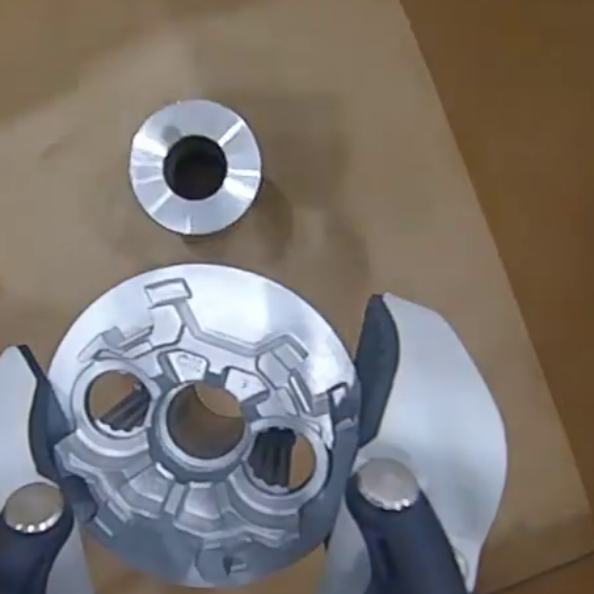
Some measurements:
Input: For my lab report, what is the width of the round silver metal disc at (197, 168)? I need it in mm.
Output: 39 mm.
